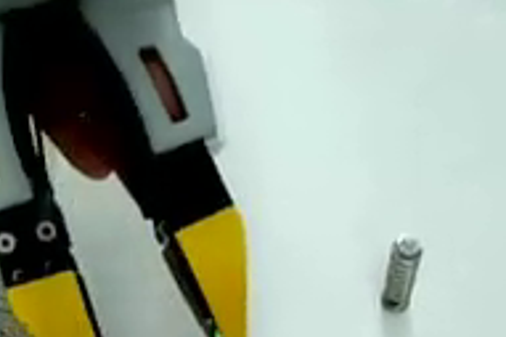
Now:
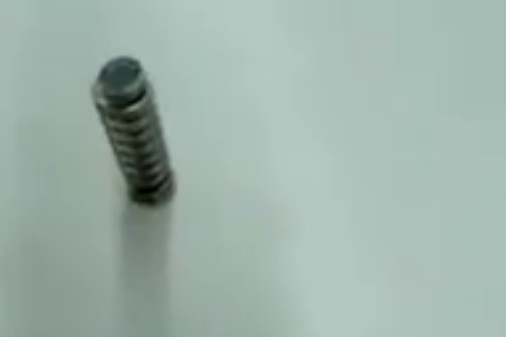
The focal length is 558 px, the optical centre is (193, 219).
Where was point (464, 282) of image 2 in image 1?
out of view
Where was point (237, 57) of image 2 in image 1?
[421, 212]
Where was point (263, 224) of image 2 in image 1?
[453, 316]
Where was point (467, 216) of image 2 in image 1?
out of view
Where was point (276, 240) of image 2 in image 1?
[462, 324]
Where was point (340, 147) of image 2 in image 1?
[489, 267]
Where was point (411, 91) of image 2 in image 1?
out of view
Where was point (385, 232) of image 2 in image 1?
out of view
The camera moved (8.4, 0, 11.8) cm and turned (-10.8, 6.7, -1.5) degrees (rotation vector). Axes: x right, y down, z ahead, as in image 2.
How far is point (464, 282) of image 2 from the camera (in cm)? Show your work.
Match in image 1: out of view, so can't triangulate
Depth ≈ 16.2 cm
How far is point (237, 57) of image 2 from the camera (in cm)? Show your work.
Match in image 1: (421, 212)
Lens distortion: too large to triangulate
Depth ≈ 20.6 cm
